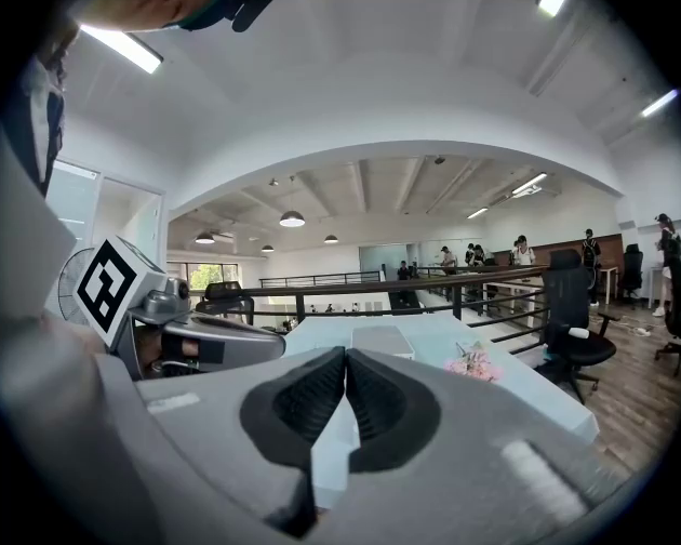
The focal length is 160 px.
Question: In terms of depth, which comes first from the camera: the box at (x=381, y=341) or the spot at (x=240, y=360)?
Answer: The spot at (x=240, y=360).

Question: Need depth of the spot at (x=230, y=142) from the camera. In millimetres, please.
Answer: 1541 mm.

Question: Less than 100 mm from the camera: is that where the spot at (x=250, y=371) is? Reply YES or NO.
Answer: YES

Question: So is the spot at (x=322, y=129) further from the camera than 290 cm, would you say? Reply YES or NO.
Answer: NO

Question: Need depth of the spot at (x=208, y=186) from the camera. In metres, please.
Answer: Somewhere near 1.628 m.

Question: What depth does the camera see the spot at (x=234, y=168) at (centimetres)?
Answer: 154.3 cm from the camera.

